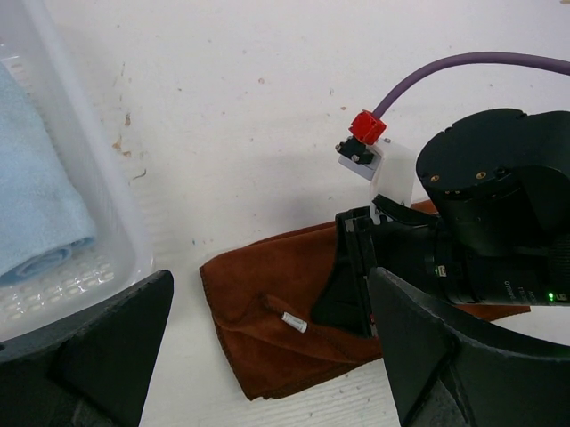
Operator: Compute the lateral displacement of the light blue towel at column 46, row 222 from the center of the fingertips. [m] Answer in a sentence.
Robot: The left/right displacement of the light blue towel at column 46, row 222 relative to the tool tip is 0.179 meters to the left.
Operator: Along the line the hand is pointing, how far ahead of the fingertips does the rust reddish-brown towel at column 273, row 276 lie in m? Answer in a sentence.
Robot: The remaining forward travel before the fingers are even with the rust reddish-brown towel at column 273, row 276 is 0.106 meters.
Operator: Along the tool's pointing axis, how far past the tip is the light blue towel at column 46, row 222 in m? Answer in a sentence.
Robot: The forward offset of the light blue towel at column 46, row 222 from the gripper's fingertips along the gripper's axis is 0.093 meters.
